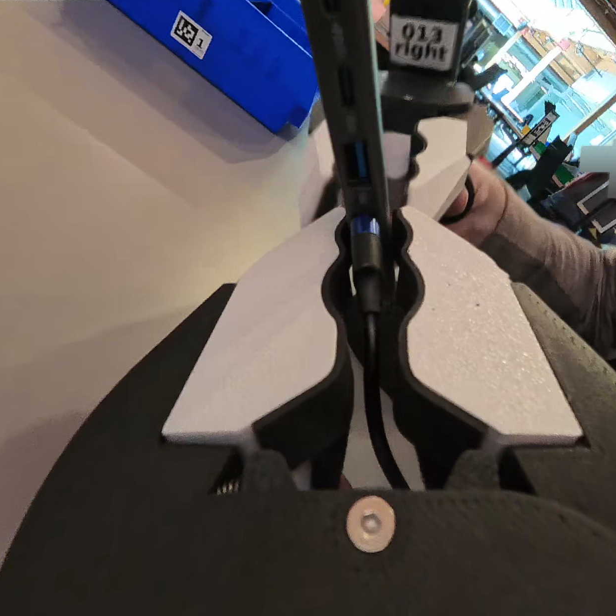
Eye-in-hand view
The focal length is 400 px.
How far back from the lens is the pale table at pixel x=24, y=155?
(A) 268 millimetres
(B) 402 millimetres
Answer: A
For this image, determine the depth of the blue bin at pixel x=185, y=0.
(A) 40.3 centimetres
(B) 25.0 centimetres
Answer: A
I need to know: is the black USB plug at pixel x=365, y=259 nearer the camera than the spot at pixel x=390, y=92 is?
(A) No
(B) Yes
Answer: B
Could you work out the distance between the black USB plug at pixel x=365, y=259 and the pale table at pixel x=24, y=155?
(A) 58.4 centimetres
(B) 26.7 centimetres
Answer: B
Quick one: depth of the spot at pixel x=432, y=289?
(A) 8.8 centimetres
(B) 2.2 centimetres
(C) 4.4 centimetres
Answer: A
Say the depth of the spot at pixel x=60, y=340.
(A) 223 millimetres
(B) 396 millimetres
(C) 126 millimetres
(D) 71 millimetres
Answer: A
